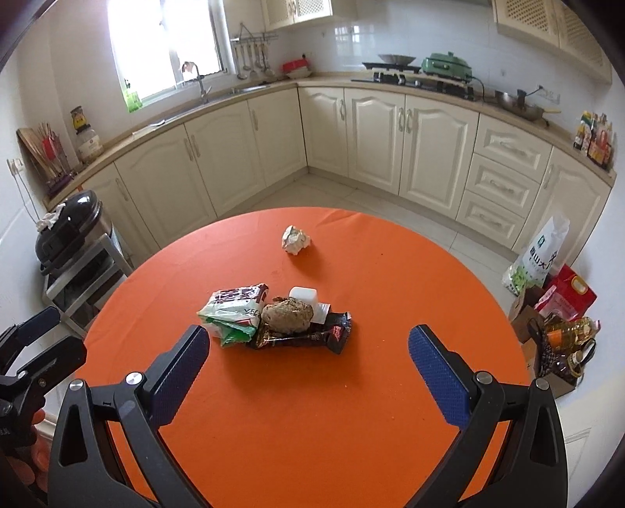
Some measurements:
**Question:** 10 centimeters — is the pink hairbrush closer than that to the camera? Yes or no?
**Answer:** I can't answer that: there isn't a pink hairbrush in the photo.

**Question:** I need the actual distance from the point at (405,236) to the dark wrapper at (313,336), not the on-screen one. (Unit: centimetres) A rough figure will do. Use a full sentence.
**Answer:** A string stretched from the point at (405,236) to the dark wrapper at (313,336) would measure 19 centimeters.

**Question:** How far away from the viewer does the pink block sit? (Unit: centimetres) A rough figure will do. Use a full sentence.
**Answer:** I don't see a pink block.

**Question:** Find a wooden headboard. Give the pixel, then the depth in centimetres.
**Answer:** I don't see a wooden headboard.

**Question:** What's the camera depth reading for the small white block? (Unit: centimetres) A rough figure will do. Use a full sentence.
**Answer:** The camera is separated from the small white block by 22 centimeters.

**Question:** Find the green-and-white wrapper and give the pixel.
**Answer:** (232,309)

